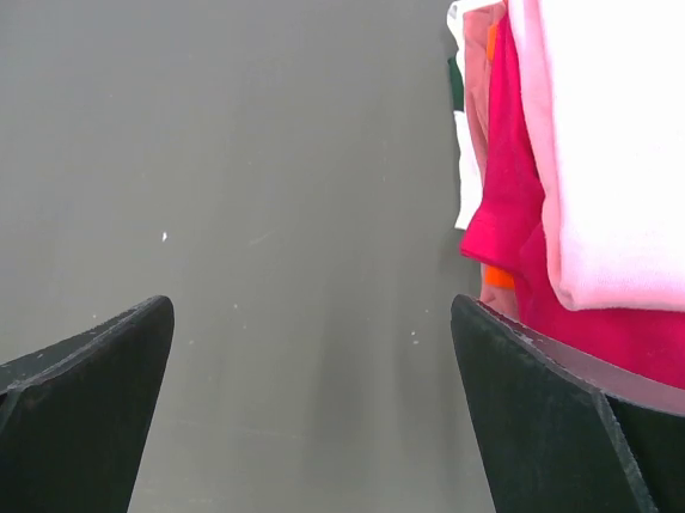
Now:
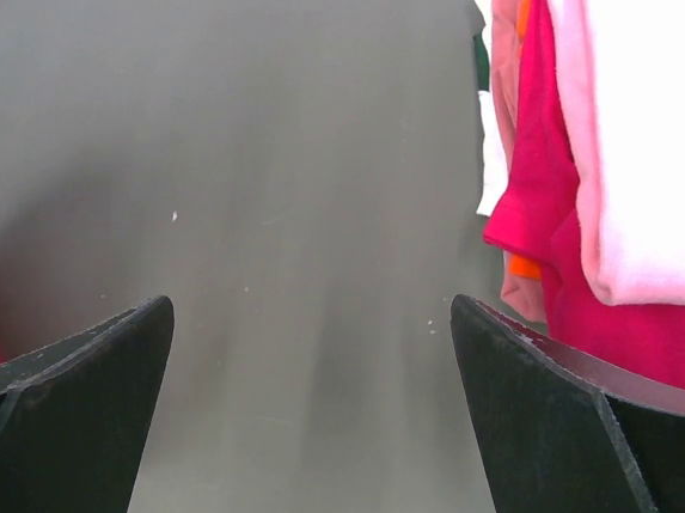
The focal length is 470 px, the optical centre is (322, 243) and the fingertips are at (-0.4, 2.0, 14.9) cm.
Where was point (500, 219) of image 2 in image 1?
[475, 232]
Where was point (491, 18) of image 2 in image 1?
[464, 43]
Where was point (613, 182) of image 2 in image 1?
[571, 196]
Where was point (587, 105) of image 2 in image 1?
[548, 127]
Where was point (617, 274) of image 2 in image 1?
[577, 281]
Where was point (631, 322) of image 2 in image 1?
[593, 326]
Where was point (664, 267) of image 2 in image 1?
[618, 273]
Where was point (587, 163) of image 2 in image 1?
[549, 180]
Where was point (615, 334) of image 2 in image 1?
[580, 338]
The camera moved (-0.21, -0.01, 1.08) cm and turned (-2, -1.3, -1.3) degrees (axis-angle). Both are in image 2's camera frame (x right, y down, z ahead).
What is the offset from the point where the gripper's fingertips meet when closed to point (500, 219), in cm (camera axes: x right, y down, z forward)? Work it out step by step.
Same point in image 1: (475, 232)
Lens distortion: small
Corrected for the turn = (475, 232) rotated by (2, 1.3, 1.3) degrees = (487, 219)
Parallax in x = 487 - 500 = -13 px
Pixels from centre = 487 - 322 = 165 px
Depth = (focal length × move right - pixels from centre × move ahead) / parallax = (470 × (-0.21) - 165 × 1.08) / (-13) = (-98.7 - 178.2) / (-13) = -276.9 / (-13) = 21.3 cm
Right of the camera = (x - centre x) × depth / focal length = (500 - 322) × 21.3 / 470 = 8.1 cm
Down from the camera = (y - centre y) × depth / focal length = (219 - 243) × 21.3 / 470 = -1.1 cm
Offset = (right, down, depth) - fingertips = (8.1, -1.1, 21.3) - (-0.4, 2.0, 14.9) = (8.5, -3.1, 6.4) cm
Between the fingers? no
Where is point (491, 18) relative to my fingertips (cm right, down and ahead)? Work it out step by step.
Same point in image 1: (464, 43)
Lens distortion: small
Corrected for the turn = (464, 43) rotated by (2, 1.3, 1.3) degrees = (483, 25)
Parallax in x = 483 - 491 = -8 px, too small to triangulate
Depth ≈ 29.0 cm
Right of the camera ≈ 10.6 cm
Down from the camera ≈ -14.0 cm
Offset = (right, down, depth) - fingertips = (10.6, -14.0, 29.0) - (-0.4, 2.0, 14.9) = (11.0, -16.0, 14.1) cm
Between the fingers? no
